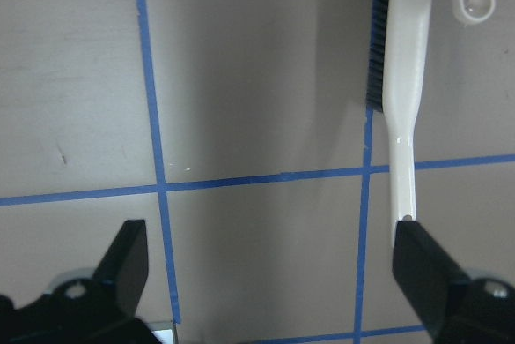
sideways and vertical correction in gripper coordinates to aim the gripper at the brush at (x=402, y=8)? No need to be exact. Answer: The gripper should go 13 centimeters right and 10 centimeters up.
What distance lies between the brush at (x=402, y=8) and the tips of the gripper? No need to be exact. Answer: The brush at (x=402, y=8) is 30 centimeters away.
